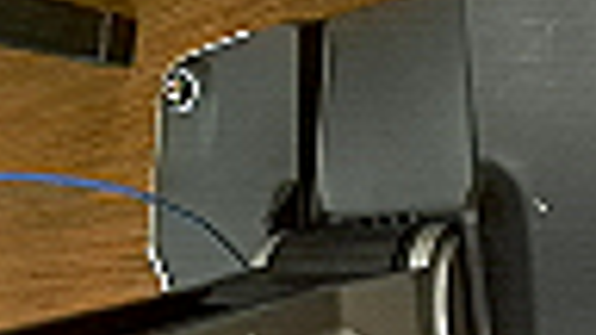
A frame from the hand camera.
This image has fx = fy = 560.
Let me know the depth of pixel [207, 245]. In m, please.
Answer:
0.66 m, roughly.
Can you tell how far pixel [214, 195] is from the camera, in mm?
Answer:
Estimated at 665 mm.
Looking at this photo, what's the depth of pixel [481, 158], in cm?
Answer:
Roughly 47 cm from the viewpoint.
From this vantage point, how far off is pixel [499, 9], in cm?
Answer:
It's roughly 47 cm from the lens.
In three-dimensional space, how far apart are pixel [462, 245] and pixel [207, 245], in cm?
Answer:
The distance is about 33 cm.
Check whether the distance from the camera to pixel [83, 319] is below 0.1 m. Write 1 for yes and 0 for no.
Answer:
0
